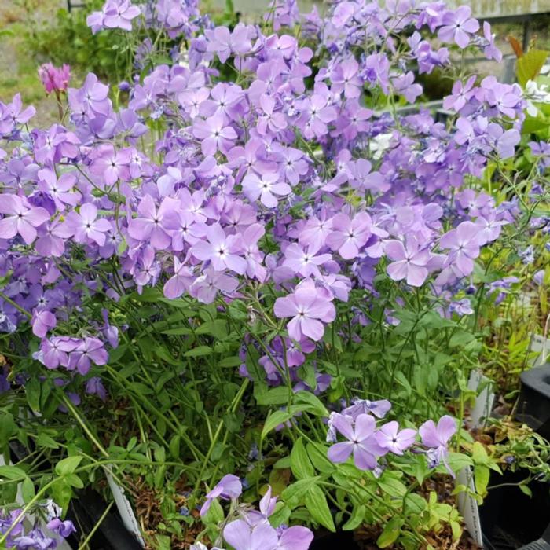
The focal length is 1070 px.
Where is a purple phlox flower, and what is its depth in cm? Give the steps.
Pixel: (306, 310)
Opposite edges: (302, 280), (312, 339)
Span in pixels = √((312 − 302)² + (339 − 280)²) = 60 px
True span ≈ 2.8 cm
Depth = focal length × true span ÷ span in pixels = 1070 × 2.8 ÷ 60 = 49.9 cm
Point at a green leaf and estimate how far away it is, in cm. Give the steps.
Pixel: (319, 507)
Opposite edges: (309, 487), (332, 532)
Span in pixels = √((332 − 309)² + (532 − 487)²) = 51 px
True span ≈ 2.4 cm
Depth = focal length × true span ÷ span in pixels = 1070 × 2.4 ÷ 51 = 50.4 cm
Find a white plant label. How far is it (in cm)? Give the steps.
Pixel: (469, 506)
Opposite edges: (462, 468), (478, 545)
Span in pixels = √((478 − 462)² + (545 − 468)²) = 79 px
True span ≈ 4.5 cm
Depth = focal length × true span ÷ span in pixels = 1070 × 4.5 ÷ 79 = 60.9 cm
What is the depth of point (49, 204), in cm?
53.5
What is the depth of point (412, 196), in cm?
68.9
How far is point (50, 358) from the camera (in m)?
0.55
